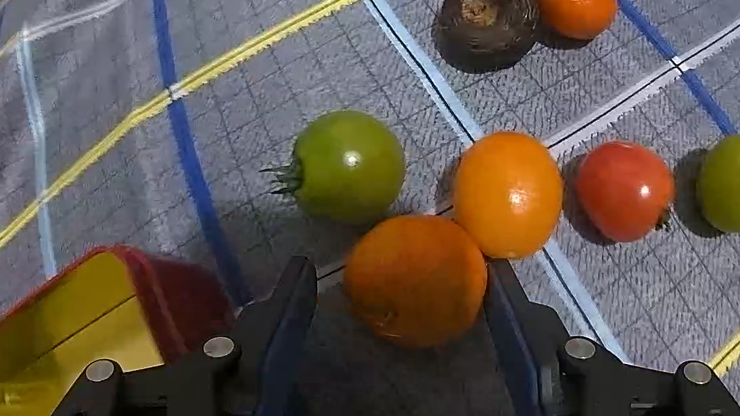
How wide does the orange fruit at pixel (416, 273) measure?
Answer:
about 39 millimetres
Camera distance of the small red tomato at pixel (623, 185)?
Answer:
about 113 millimetres
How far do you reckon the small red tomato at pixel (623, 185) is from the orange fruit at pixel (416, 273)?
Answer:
about 68 millimetres
